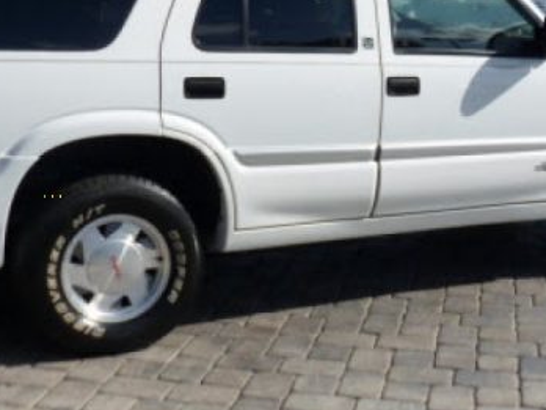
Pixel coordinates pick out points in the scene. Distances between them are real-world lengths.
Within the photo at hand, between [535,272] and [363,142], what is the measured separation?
165 centimetres

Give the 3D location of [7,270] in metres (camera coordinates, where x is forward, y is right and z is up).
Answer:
(4.81, -1.12, -0.27)

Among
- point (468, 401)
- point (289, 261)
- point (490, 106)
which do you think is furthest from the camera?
point (289, 261)

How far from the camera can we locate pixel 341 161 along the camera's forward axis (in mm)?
5209

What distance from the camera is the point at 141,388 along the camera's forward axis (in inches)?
183

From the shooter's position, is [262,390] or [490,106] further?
[490,106]

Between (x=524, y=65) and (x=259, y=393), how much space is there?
7.43 feet

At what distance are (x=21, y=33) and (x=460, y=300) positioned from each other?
263 cm

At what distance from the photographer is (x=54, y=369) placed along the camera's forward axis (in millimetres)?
4856

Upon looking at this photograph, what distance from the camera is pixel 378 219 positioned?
214 inches

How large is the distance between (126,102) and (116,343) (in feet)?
3.48

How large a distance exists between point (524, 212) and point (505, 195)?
202mm

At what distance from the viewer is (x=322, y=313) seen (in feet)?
18.4

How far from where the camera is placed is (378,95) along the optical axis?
5.22 m

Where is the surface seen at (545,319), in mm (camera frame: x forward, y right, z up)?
(5448, 1352, -570)

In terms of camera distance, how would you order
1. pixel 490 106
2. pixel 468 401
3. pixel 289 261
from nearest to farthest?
1. pixel 468 401
2. pixel 490 106
3. pixel 289 261

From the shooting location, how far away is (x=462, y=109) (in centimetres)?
545

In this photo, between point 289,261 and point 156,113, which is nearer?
point 156,113

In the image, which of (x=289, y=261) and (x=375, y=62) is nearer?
(x=375, y=62)

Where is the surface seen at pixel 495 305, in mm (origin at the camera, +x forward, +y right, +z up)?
(5688, 1149, -520)

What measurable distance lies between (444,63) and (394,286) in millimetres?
1329

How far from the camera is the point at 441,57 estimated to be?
17.7 ft

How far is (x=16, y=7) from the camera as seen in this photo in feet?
15.3
